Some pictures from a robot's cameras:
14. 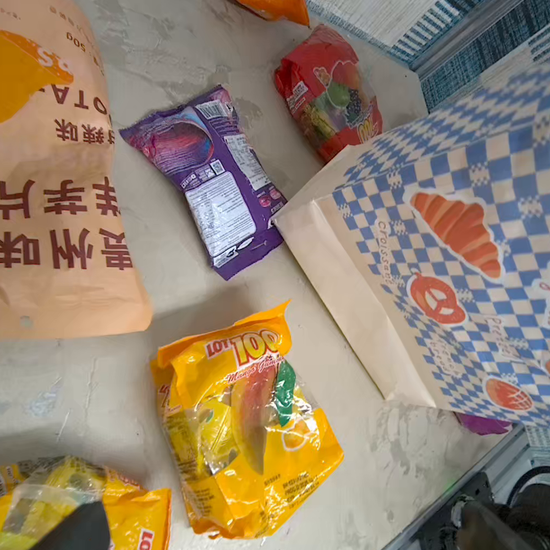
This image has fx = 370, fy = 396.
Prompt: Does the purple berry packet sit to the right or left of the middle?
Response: Left

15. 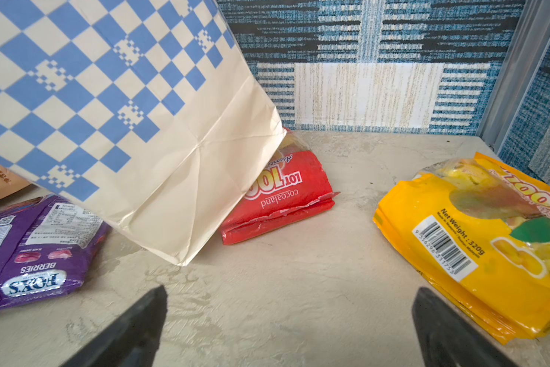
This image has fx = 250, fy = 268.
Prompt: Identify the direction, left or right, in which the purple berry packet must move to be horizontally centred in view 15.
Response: Right

